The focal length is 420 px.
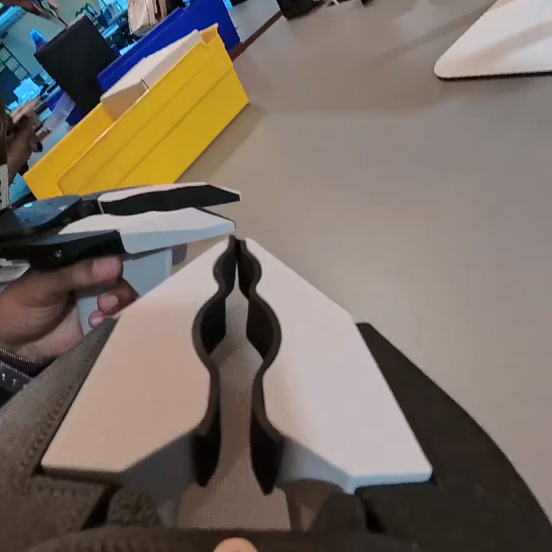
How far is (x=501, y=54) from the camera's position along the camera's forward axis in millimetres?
332

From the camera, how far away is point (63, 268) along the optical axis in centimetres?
24.2

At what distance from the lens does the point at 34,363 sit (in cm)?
28.0

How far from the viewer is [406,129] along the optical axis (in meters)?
0.338

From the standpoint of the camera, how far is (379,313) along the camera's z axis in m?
0.234

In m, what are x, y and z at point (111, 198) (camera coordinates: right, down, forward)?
(-0.116, -0.054, 0.279)

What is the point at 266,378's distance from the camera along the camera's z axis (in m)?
0.082

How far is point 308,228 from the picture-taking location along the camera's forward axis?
0.319 metres

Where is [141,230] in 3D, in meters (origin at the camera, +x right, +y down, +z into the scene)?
(-0.077, -0.025, 0.226)

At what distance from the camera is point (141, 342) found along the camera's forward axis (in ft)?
0.282

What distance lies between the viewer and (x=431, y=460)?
6.8 centimetres

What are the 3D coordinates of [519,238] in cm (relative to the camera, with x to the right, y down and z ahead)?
(12.0, -1.9, 22.2)
